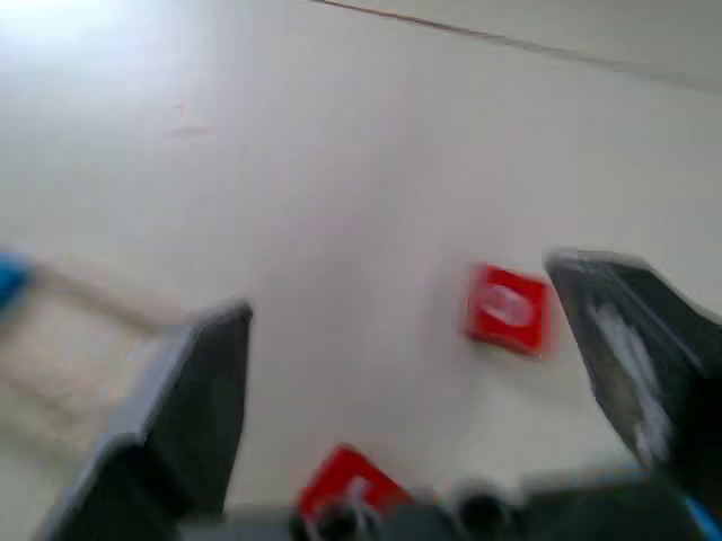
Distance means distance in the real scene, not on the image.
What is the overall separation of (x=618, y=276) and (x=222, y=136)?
0.639ft

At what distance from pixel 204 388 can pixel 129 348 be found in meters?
0.11

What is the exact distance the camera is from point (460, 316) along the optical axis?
0.17 m

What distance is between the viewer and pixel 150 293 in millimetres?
178

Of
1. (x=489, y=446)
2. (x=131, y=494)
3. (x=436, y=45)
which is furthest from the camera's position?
(x=436, y=45)

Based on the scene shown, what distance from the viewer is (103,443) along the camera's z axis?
0.199 feet

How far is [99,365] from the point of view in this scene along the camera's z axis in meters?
0.16

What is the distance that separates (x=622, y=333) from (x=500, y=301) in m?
0.10

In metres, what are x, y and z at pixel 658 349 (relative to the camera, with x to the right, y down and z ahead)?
(0.044, 0.012, 0.064)

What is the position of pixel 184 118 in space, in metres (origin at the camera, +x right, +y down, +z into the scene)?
(-0.088, -0.078, 0.226)

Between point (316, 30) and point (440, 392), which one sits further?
point (316, 30)

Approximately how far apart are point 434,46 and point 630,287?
0.755 feet

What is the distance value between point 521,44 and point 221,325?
0.26 meters

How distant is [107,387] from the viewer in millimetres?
157

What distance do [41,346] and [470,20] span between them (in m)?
0.27

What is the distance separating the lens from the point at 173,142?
218 mm

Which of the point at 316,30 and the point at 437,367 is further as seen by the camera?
the point at 316,30

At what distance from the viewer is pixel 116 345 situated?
167mm

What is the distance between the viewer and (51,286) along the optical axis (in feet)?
0.59

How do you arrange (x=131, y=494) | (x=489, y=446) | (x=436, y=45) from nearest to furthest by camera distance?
(x=131, y=494), (x=489, y=446), (x=436, y=45)

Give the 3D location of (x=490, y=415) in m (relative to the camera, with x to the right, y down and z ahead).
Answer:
(0.046, 0.050, 0.151)

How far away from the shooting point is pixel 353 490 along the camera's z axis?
0.13 meters
